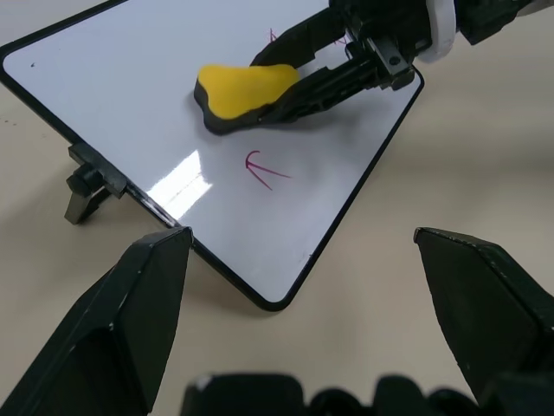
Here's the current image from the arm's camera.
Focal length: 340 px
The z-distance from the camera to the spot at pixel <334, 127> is 9.9 in.
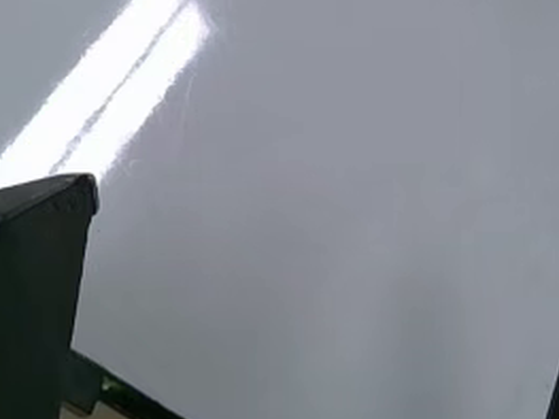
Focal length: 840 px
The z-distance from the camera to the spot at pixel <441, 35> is 9.7 in.
